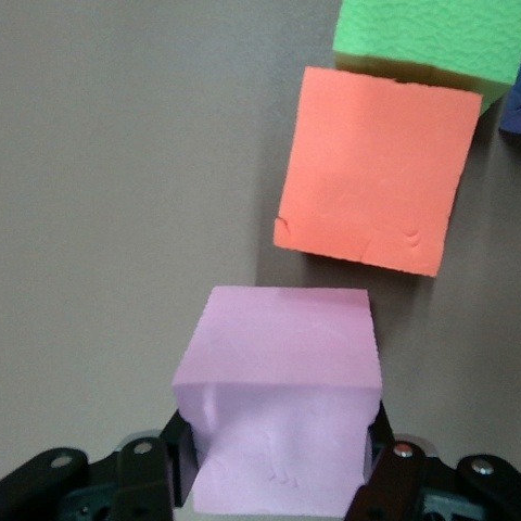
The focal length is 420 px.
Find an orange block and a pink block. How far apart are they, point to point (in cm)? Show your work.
Orange block: at (378, 156), depth ≈ 14.1 cm
Pink block: at (277, 384), depth ≈ 12.6 cm
Offset across the image ≈ 7.9 cm
Depth offset = 14.1 - 12.6 = 1.5 cm
Distance = √(offset across the image² + depth offset²) = √(7.9² + 1.5²) = 8.0 cm
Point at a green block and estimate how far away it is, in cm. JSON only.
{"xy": [457, 43], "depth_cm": 13.4}
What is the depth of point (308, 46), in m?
0.192
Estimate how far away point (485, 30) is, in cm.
13.2
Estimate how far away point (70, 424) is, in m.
0.236
